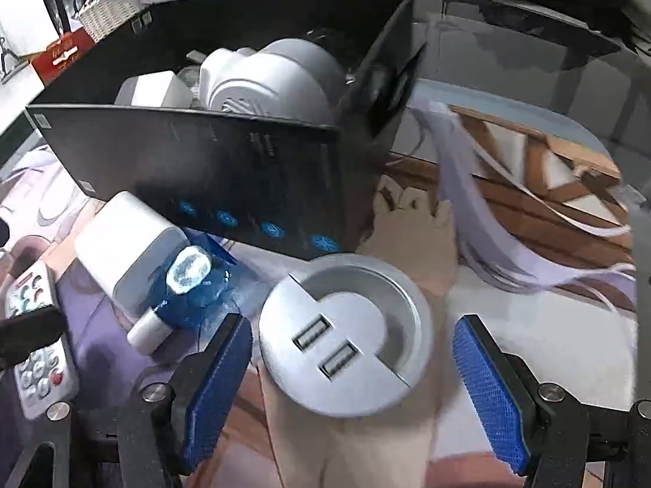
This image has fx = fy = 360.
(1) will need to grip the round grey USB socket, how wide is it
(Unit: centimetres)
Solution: 5.3
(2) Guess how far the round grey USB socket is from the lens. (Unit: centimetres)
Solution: 10.5
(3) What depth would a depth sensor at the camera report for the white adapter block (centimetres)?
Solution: 12.5
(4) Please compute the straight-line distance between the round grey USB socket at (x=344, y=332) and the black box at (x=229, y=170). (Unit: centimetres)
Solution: 6.4
